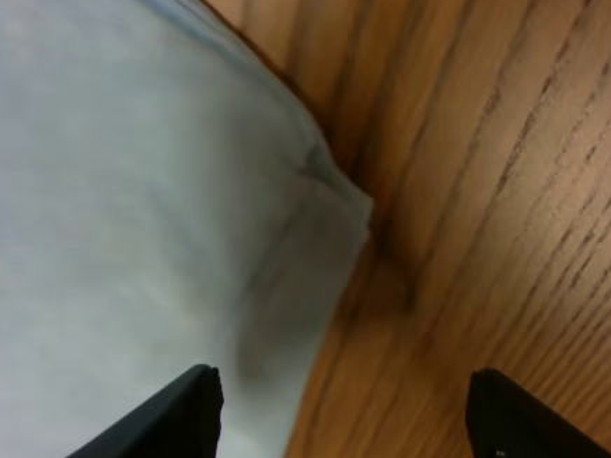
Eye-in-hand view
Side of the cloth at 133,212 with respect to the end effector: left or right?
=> Left
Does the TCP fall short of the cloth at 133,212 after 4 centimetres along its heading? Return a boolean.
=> False
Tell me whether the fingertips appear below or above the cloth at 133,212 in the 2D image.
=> Below
